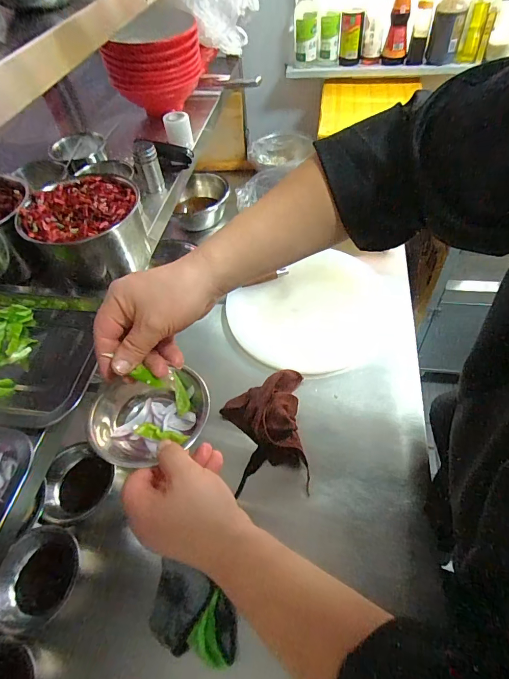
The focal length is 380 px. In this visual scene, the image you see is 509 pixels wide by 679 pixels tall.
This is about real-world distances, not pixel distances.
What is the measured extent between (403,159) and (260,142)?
38.33 inches

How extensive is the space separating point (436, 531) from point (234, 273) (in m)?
0.515

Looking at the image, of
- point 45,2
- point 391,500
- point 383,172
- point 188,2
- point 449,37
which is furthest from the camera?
point 449,37

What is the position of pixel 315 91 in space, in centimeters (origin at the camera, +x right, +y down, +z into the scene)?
(21.7, -88.1, 127.8)

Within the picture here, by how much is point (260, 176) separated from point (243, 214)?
81.5 cm

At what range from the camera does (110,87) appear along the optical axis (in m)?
0.812

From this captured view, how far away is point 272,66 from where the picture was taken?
113.1 cm

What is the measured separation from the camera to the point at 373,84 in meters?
1.073

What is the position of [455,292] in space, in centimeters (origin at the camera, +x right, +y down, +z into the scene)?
(59.5, -13.9, 109.0)

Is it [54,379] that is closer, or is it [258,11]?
[54,379]

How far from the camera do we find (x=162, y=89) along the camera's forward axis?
0.784 m

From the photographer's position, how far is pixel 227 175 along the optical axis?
124.0 cm

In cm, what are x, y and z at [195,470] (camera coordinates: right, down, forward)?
(-5.3, 11.7, 34.8)

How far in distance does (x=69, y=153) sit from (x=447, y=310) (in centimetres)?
108.2

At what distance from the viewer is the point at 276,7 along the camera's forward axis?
964 mm

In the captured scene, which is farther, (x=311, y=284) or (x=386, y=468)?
(x=311, y=284)

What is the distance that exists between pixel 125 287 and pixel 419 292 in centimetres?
98.2

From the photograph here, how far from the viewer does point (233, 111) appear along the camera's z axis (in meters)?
1.156

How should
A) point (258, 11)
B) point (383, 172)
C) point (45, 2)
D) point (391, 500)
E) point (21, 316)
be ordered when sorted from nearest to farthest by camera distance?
1. point (383, 172)
2. point (45, 2)
3. point (21, 316)
4. point (391, 500)
5. point (258, 11)

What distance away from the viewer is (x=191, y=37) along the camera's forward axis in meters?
0.746

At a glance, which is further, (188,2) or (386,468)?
(188,2)

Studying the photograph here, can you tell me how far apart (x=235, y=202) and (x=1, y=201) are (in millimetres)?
671

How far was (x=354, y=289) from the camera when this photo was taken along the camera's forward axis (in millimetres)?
845
